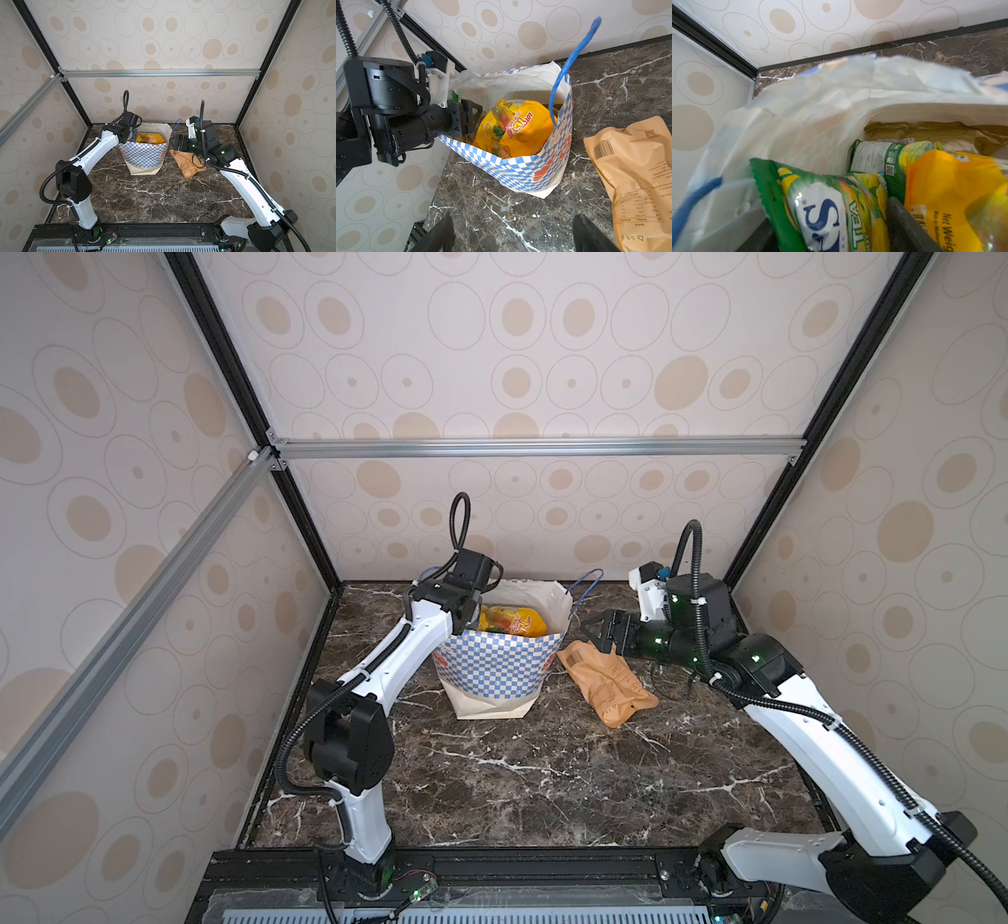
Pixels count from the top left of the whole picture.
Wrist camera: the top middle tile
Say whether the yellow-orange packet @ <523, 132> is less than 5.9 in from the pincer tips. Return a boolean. false
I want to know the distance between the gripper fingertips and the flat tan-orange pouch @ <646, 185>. 12 in
